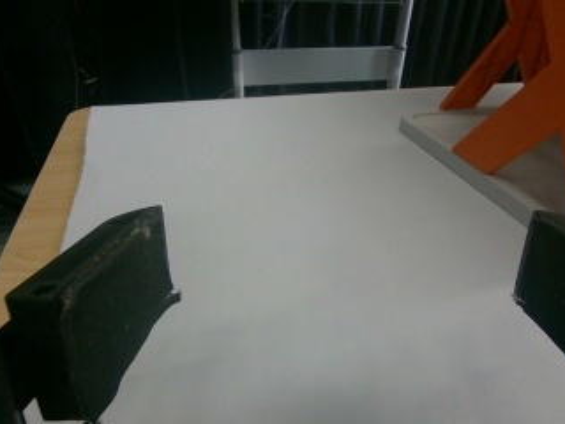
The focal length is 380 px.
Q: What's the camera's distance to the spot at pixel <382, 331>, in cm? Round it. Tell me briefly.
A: The spot at pixel <382, 331> is at a depth of 16 cm.
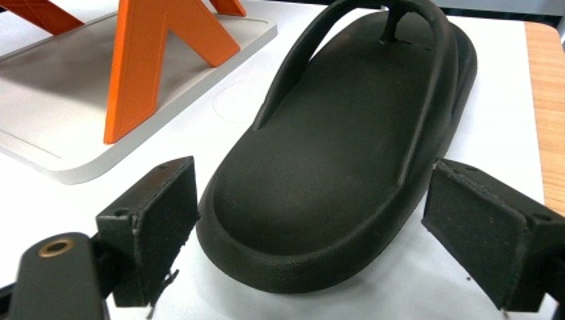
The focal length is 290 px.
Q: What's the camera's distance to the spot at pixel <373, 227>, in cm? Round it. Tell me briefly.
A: The spot at pixel <373, 227> is at a depth of 11 cm.
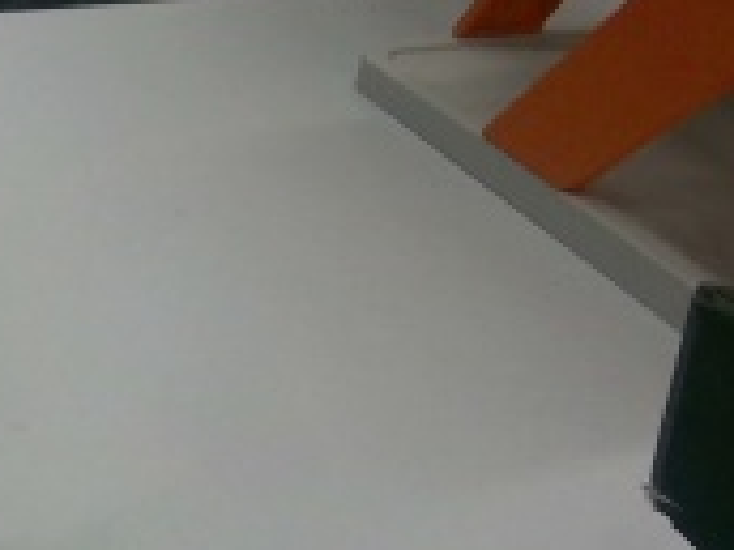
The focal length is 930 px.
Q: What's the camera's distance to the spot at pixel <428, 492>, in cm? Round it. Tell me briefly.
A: The spot at pixel <428, 492> is at a depth of 18 cm.
